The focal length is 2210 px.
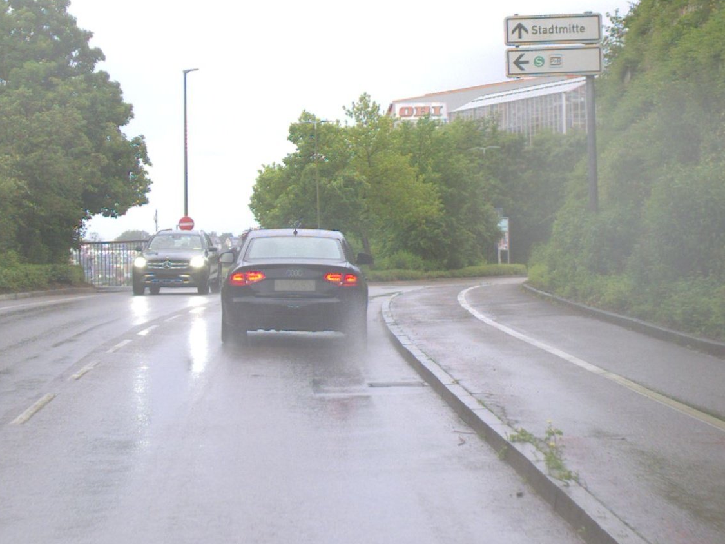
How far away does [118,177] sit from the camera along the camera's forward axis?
62012mm

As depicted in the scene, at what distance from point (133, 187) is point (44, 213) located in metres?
8.46

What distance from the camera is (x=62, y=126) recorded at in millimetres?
54410

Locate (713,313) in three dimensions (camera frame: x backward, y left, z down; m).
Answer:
(-23.05, -3.63, 0.42)

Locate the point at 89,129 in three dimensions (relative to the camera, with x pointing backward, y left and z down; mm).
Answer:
(-55838, 6942, -3586)

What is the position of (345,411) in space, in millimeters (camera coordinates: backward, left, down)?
(-25331, 203, 1590)

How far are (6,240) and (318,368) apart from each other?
1011 inches

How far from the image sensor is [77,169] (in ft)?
178

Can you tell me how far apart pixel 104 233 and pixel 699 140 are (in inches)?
1382

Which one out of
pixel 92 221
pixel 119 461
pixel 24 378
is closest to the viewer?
pixel 119 461

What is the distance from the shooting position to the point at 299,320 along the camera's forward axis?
25328 millimetres

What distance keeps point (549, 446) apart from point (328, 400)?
1203cm

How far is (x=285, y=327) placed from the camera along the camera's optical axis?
25.4 m

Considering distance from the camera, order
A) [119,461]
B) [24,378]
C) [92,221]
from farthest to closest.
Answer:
[92,221] > [24,378] > [119,461]

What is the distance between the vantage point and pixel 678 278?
26.0m

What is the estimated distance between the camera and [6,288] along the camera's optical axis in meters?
45.3

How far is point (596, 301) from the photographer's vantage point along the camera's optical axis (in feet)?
106

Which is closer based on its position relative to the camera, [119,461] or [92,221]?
[119,461]

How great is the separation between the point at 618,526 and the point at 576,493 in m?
1.26

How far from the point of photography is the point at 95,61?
65.5 meters

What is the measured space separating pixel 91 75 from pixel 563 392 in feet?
155

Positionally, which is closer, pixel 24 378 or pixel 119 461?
pixel 119 461
